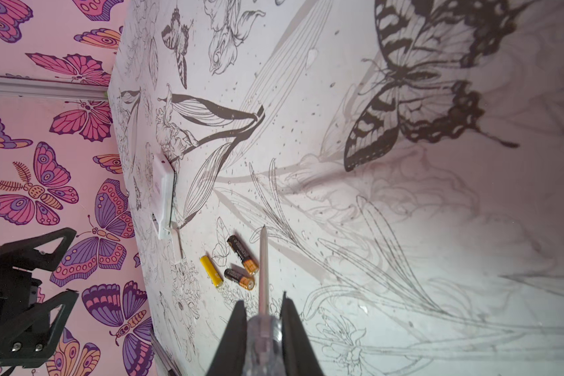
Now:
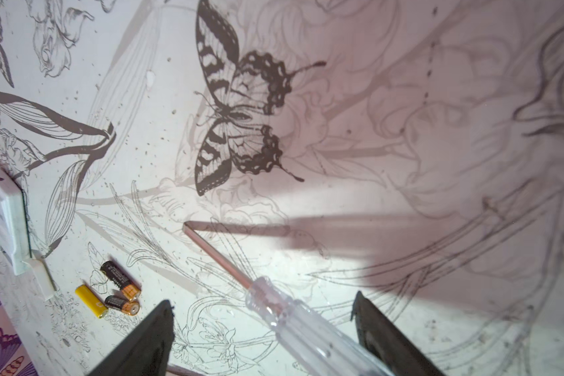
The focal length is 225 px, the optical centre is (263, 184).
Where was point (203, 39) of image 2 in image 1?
[385, 0]
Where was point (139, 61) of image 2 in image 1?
[303, 41]
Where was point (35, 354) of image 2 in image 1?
[155, 311]
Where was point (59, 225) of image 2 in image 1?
[197, 201]
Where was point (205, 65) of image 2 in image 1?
[381, 29]
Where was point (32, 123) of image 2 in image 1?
[193, 115]
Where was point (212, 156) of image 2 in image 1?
[372, 127]
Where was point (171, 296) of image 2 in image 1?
[291, 278]
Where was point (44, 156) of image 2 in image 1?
[197, 142]
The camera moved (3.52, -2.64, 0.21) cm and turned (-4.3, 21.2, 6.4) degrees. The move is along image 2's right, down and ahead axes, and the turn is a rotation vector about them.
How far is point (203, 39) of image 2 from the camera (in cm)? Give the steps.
Match in image 1: (385, 0)
Lens distortion: small, but non-square pixels can throw off triangulation
Depth by eye ≈ 10.7 cm
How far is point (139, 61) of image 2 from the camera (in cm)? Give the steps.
Match in image 1: (303, 41)
Lens distortion: small, but non-square pixels can throw off triangulation
Depth by eye ≈ 12.9 cm
